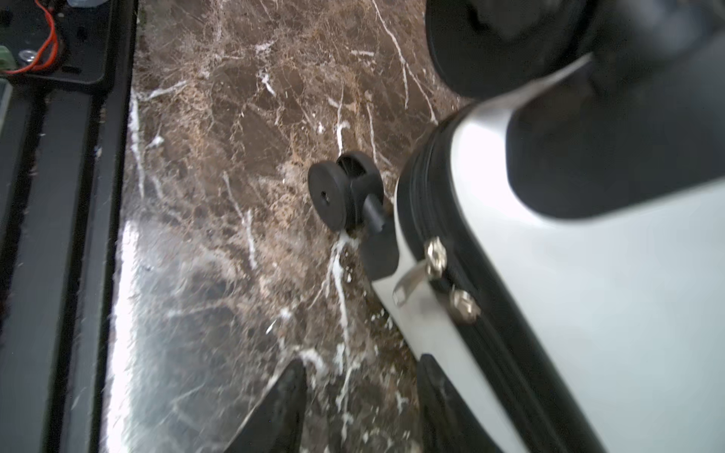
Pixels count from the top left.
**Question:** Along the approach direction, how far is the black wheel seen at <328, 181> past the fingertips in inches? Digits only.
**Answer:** 5.4

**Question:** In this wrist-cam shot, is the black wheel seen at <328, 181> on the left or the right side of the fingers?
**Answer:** left

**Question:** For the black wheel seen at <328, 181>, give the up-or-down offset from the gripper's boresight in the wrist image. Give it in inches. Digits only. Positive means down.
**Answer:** -1.0

